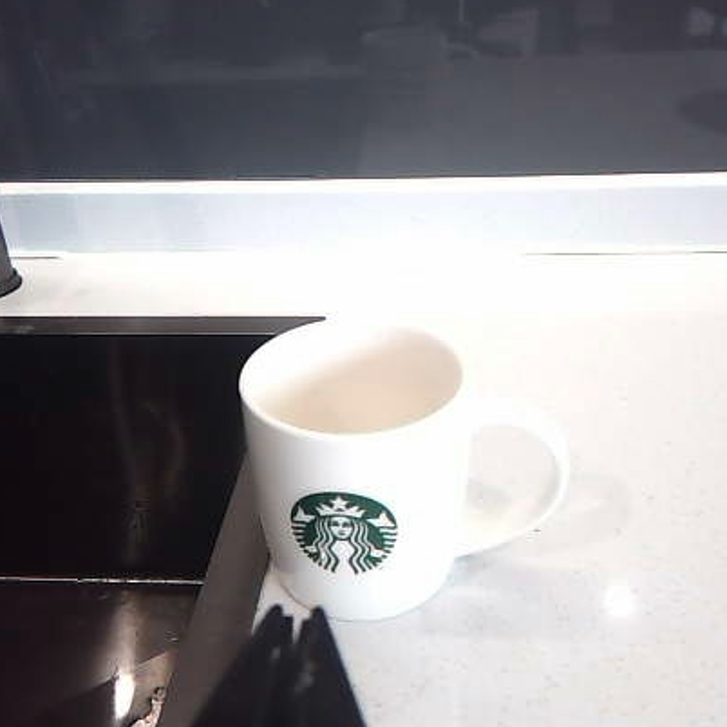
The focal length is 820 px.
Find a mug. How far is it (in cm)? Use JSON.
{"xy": [364, 416], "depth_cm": 35.0}
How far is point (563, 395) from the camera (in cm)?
45.0
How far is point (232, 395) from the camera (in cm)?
52.8
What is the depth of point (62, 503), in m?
0.571
